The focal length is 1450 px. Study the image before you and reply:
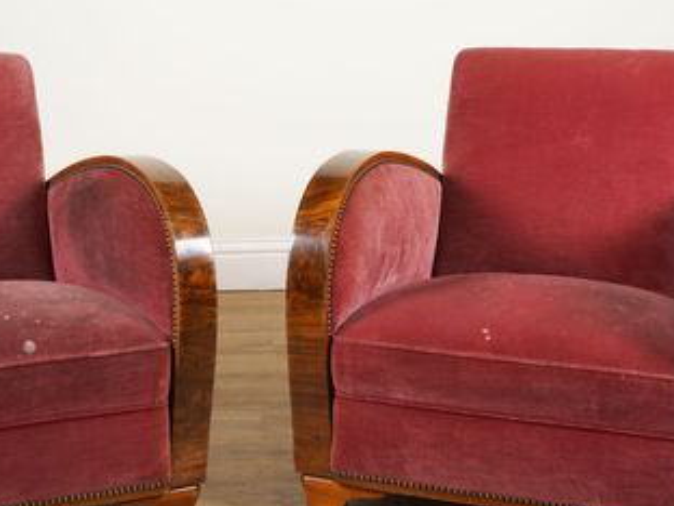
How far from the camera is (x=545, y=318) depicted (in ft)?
7.82

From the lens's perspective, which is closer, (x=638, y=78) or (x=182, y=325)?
(x=182, y=325)

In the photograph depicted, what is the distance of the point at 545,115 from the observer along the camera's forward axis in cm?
287

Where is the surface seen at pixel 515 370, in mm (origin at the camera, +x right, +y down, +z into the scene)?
(282, 187, 2325)

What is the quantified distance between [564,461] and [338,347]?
410mm

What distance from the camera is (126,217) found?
2.51 m

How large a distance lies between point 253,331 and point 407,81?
1.02 meters

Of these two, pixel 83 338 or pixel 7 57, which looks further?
pixel 7 57

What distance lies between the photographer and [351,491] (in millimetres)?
2501

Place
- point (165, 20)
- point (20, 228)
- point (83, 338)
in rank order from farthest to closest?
point (165, 20) → point (20, 228) → point (83, 338)

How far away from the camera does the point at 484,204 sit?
287cm

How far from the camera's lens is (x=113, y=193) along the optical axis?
255 centimetres

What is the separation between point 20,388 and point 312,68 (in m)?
2.42

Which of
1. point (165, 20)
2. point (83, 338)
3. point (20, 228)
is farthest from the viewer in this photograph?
point (165, 20)

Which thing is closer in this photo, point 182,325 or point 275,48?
point 182,325

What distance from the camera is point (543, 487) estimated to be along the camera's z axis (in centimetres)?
236

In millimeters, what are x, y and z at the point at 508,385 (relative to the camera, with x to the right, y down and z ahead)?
(273, 212, 2333)

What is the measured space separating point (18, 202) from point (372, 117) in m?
1.95

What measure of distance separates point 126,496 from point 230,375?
1.15 metres

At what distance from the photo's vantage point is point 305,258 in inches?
95.6

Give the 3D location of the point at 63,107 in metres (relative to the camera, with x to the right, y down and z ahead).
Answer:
(-0.84, -0.45, 4.40)

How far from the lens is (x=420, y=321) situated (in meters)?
2.40

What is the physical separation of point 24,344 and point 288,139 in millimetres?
2342
